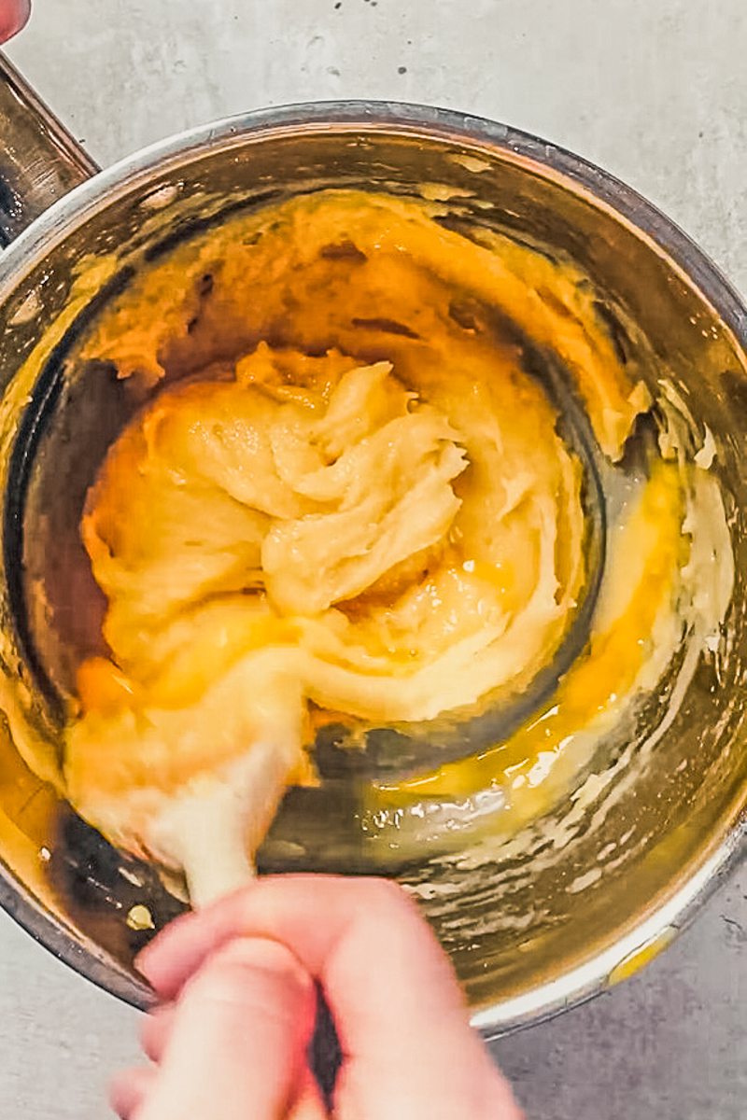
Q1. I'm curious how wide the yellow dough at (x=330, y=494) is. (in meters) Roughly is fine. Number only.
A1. 0.13

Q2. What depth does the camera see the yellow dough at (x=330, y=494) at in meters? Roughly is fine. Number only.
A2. 0.41

